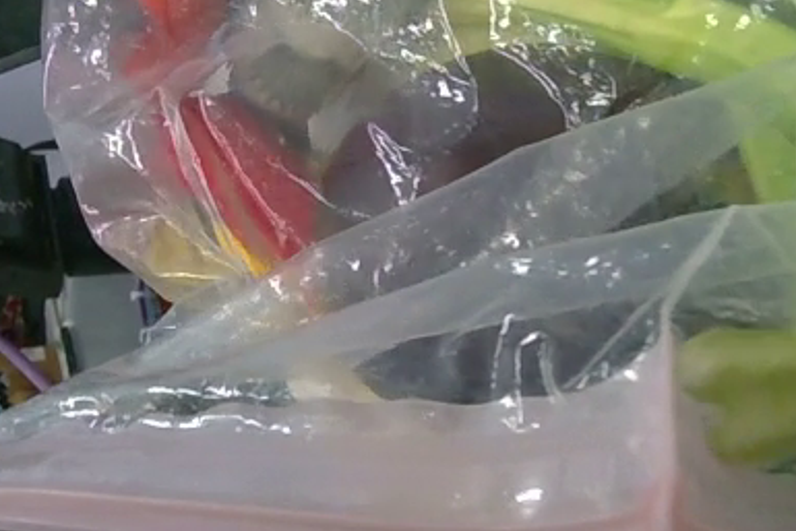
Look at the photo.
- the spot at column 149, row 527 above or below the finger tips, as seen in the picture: below
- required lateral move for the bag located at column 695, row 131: right
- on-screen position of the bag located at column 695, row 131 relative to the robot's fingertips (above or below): above
